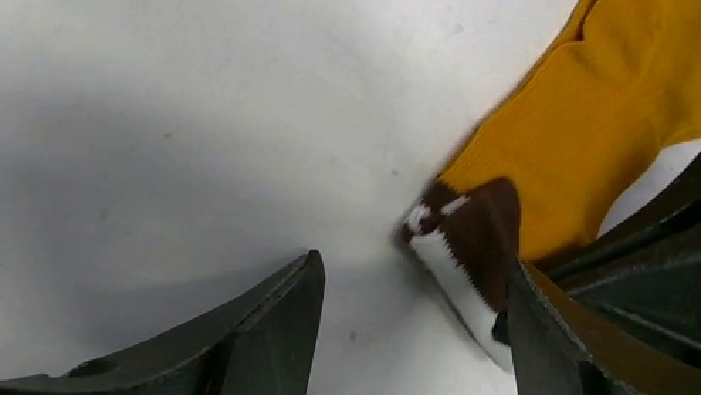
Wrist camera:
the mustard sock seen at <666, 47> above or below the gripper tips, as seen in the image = Above.
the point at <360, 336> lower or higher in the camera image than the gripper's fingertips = Lower.
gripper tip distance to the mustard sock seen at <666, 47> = 16.6 cm.
